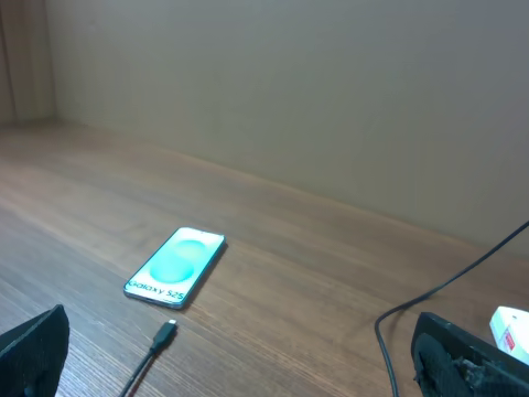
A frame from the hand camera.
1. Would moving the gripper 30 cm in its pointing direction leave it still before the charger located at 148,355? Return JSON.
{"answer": false}
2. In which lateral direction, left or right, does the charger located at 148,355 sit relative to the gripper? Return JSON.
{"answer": "left"}
